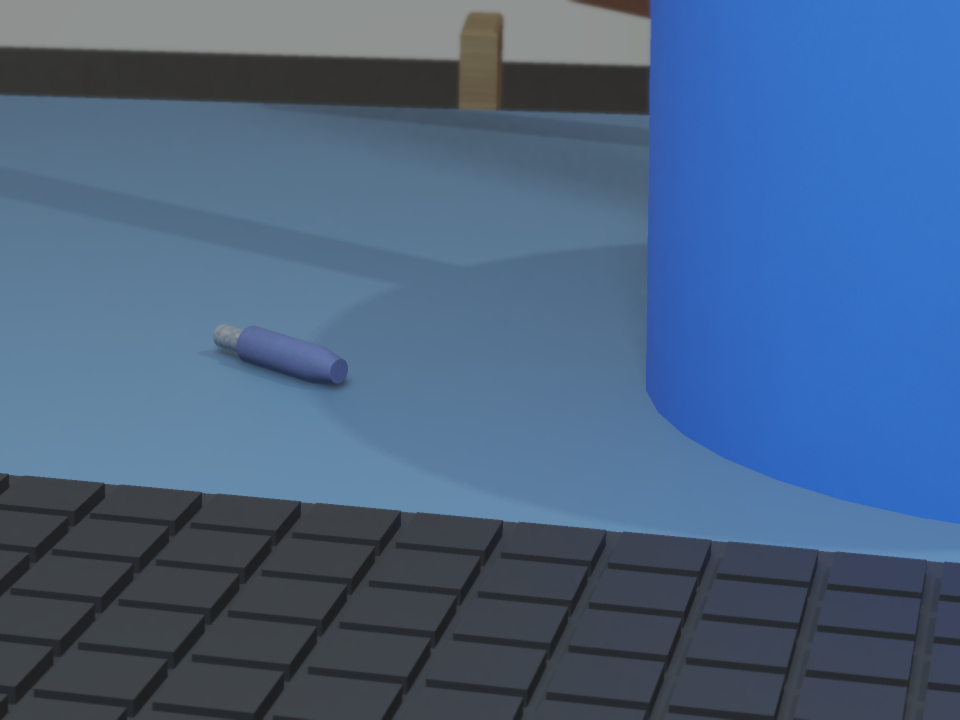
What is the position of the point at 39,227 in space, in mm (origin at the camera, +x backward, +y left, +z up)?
(-752, 125, 38)

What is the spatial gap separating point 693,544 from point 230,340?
0.624 ft

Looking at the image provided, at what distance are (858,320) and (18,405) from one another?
0.626 feet

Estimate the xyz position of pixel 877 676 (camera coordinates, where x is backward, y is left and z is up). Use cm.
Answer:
(-41.5, -6.2, -5.0)

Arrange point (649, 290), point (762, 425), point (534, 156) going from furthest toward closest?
point (534, 156) > point (649, 290) > point (762, 425)

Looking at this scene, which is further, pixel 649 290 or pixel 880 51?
pixel 649 290

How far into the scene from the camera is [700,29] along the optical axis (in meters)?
0.55

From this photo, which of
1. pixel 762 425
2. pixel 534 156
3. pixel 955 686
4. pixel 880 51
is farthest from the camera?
pixel 534 156

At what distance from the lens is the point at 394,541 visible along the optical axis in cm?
47.6

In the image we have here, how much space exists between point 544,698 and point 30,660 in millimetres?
81

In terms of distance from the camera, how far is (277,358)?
2.019 feet

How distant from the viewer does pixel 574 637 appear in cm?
42.7

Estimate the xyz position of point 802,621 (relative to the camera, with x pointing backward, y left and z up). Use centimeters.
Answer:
(-44.3, -5.4, -4.4)

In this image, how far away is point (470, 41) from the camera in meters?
2.56

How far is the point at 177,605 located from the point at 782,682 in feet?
0.33

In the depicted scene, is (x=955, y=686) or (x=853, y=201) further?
(x=853, y=201)

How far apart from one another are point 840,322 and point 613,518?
6.1 cm

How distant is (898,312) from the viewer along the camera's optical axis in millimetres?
526

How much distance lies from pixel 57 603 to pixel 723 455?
0.18 metres

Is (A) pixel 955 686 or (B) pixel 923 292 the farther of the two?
(B) pixel 923 292

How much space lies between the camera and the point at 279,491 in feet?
1.78

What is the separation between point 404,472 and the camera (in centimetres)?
55.5

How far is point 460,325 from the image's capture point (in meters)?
0.66
